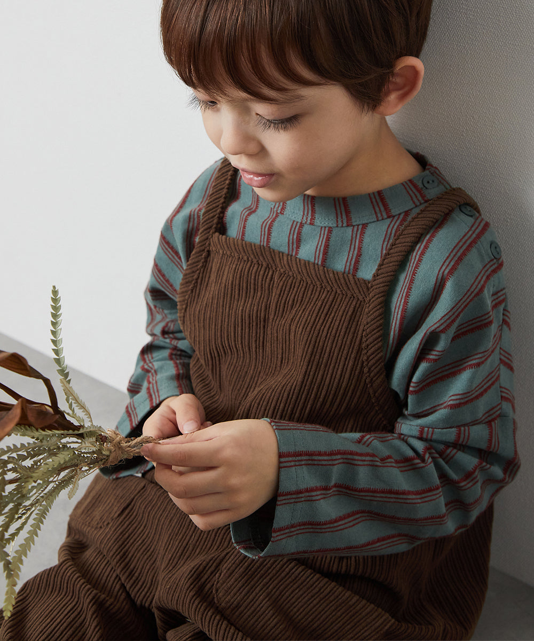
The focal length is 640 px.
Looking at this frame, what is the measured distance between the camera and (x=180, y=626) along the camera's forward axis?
65 cm

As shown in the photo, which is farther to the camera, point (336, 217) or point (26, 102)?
point (26, 102)

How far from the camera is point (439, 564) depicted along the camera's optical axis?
2.51 feet

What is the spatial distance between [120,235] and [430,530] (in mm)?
711

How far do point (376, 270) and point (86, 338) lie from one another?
80 cm

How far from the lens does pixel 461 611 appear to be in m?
0.74

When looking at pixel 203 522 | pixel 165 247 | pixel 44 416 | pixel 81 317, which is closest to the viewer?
pixel 44 416

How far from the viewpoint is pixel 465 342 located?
63cm

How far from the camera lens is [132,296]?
1.15 metres

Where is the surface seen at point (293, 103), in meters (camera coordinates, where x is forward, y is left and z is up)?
(0.53, -0.02, 0.18)

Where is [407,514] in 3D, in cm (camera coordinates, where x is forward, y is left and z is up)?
(63, -14, -19)

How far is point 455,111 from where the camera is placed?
0.70 meters

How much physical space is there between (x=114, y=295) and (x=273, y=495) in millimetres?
684

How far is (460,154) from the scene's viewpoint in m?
0.72

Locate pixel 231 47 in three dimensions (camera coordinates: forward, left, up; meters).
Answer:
(0.50, 0.03, 0.22)

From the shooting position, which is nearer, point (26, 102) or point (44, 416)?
point (44, 416)

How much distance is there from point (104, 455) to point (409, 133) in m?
0.50

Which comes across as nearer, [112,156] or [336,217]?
[336,217]

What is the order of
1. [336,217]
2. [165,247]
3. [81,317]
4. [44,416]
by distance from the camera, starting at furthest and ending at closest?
[81,317]
[165,247]
[336,217]
[44,416]

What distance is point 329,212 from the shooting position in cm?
68

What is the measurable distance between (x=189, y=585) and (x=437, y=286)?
0.38 metres

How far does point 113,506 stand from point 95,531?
0.11ft

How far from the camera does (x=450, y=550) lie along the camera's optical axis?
78cm
